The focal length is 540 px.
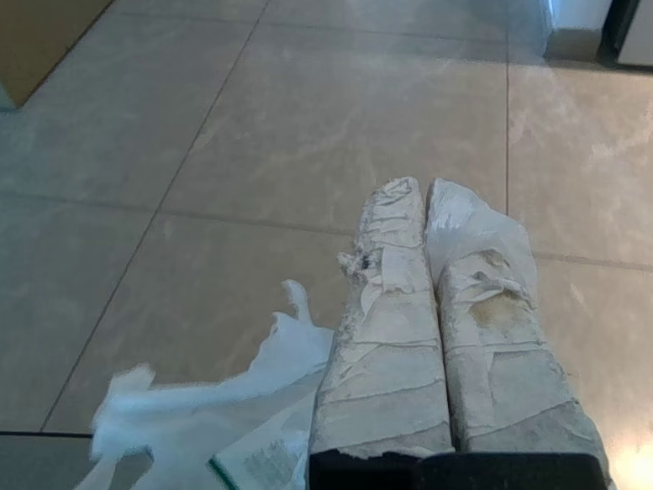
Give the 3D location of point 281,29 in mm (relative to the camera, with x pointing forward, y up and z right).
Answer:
(1362, 542, -112)

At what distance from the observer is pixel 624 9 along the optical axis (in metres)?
1.08

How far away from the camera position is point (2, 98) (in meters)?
1.20

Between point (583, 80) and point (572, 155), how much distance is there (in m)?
0.26

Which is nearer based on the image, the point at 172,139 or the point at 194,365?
the point at 194,365

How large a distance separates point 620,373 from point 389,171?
527 millimetres

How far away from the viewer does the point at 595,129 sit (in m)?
1.07

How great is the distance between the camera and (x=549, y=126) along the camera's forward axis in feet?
3.56

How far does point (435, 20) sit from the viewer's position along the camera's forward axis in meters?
1.35

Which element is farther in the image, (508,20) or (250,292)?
(508,20)

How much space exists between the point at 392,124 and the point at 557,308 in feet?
1.66

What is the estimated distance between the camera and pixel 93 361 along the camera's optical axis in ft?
2.78

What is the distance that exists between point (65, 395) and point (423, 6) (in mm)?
1199

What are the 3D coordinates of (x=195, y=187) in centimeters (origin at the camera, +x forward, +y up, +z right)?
(104.8, 10.9, -24.5)

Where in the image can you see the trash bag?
(260, 451)

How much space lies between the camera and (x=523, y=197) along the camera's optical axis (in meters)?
0.97

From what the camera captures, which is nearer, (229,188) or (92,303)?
(92,303)

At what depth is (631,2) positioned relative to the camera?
1058 mm
